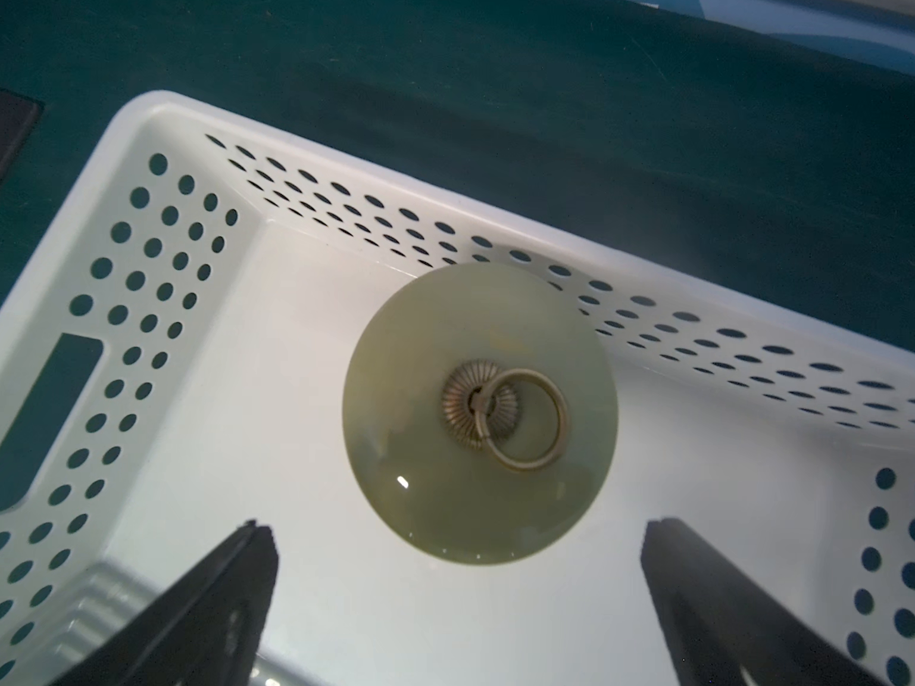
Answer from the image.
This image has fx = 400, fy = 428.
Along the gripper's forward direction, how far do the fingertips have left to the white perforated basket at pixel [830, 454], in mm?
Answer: Something like 78 mm.
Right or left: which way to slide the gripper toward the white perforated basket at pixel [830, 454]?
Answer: Right for the white perforated basket at pixel [830, 454].
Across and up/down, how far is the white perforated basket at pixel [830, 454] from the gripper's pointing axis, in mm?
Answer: It's 172 mm to the right and 41 mm down.
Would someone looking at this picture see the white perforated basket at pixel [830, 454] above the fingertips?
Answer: Yes.
